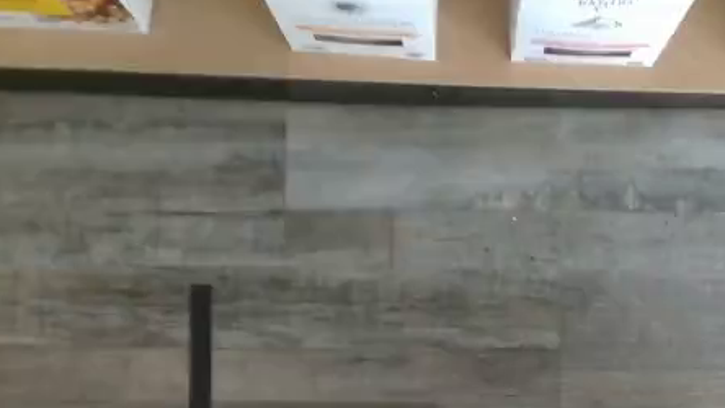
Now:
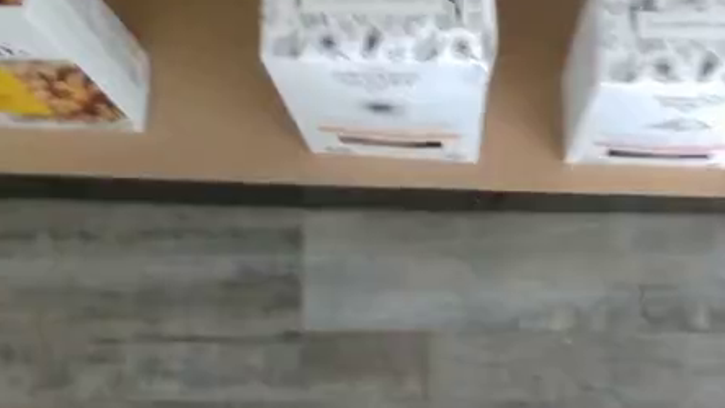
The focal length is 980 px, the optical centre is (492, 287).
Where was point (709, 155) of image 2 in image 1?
[631, 53]
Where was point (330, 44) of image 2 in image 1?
out of view
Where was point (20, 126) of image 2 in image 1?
[44, 26]
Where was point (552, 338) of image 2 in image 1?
[501, 216]
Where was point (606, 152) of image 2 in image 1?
[543, 50]
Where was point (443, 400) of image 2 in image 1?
[407, 268]
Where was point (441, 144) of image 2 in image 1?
[402, 42]
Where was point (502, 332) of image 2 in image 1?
[458, 210]
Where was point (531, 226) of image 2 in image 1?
[484, 119]
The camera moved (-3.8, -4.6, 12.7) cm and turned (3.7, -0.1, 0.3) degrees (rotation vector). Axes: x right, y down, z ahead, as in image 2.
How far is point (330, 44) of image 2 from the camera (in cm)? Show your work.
Match in image 1: out of view, so can't triangulate
Estimated depth ≈ 52.4 cm
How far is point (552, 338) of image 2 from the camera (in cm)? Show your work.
Match in image 1: (501, 216)
Lens distortion: small
Without the rotation = (501, 216) rotated by (-3.7, 0.1, -0.3) degrees = (502, 279)
Disparity in y = 279 − 338 = -59 px
Pixels from centre = 279 − 287 = -8 px
Depth = (focal length × move down − pixels from centre × move ahead) / disparity = (980 × (-4.6) − (-8) × 12.7) / (-59) = (-4508 − (-101.6)) / (-59) = -4406.4 / (-59) = 74.7 cm
